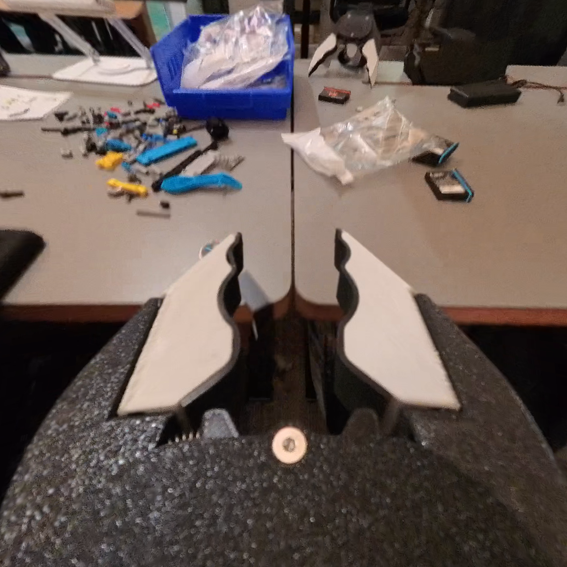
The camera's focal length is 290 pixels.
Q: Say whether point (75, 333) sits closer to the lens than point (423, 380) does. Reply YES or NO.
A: NO
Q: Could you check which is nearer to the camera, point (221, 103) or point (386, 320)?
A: point (386, 320)
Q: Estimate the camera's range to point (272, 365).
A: approximately 95.2 cm
